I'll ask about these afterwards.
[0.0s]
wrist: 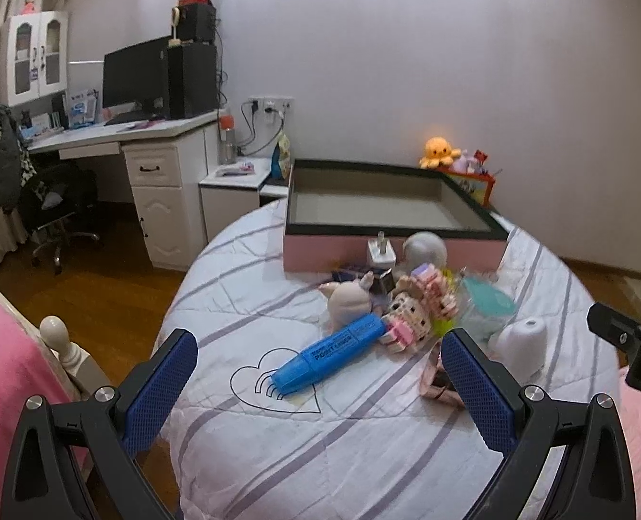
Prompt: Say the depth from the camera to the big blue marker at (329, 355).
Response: 21.5 centimetres

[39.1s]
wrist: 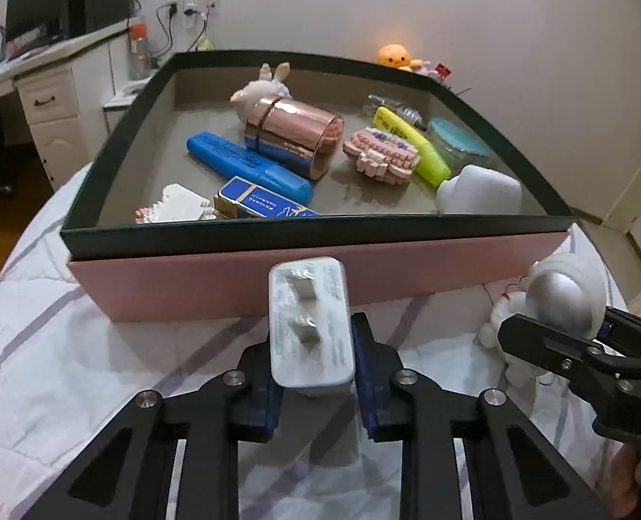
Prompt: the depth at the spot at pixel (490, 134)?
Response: 21.1 centimetres

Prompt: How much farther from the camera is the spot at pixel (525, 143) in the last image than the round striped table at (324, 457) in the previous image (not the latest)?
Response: 121.3 centimetres

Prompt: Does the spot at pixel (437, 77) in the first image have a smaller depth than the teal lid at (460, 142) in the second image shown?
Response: nope

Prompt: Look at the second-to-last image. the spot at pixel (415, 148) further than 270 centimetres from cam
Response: nope

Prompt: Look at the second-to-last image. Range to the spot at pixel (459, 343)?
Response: 9.8 centimetres

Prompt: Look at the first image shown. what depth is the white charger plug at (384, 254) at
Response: 28.5 centimetres

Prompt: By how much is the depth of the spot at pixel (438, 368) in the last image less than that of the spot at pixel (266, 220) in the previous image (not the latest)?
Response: 28.6 centimetres

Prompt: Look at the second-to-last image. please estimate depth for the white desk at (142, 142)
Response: 99.4 centimetres

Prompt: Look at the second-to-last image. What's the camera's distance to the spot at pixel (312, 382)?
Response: 20.6 centimetres

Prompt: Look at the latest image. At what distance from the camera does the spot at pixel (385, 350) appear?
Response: 9.3 centimetres

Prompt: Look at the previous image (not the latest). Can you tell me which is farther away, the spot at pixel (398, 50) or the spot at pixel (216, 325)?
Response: the spot at pixel (398, 50)

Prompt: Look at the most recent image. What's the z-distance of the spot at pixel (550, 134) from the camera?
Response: 130.0 centimetres

